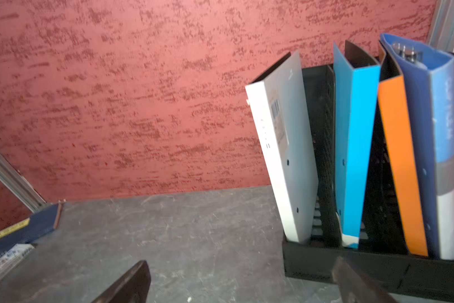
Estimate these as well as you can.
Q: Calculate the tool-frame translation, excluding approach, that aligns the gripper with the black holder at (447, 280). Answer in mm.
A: It's 274 millimetres to the right and 154 millimetres down.
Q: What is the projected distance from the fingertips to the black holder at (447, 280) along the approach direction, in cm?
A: Close to 10.0 centimetres.
